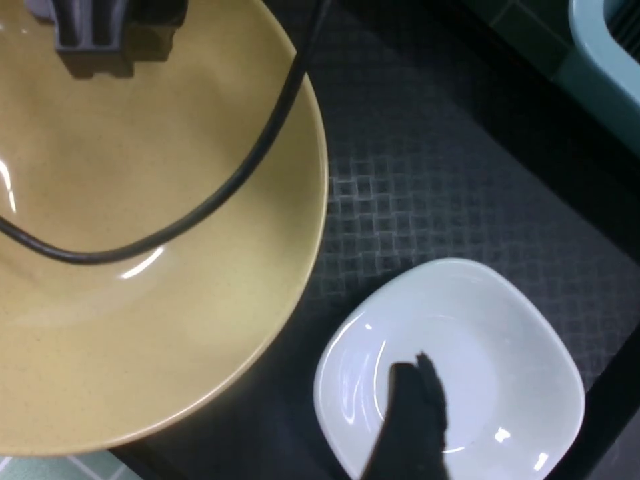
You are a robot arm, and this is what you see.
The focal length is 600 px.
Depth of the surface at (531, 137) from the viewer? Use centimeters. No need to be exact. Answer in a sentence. The distance from the camera to the surface at (531, 137) is 35 centimeters.
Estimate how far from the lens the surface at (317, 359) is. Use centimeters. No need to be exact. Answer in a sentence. The distance from the camera to the surface at (317, 359) is 33 centimeters.
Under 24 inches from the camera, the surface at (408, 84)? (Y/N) Y
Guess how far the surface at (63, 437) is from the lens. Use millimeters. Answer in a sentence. The range from the camera to the surface at (63, 437) is 236 millimeters.
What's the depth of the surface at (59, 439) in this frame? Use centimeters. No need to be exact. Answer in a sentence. The depth of the surface at (59, 439) is 24 centimeters.
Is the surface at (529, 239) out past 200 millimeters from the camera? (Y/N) Y
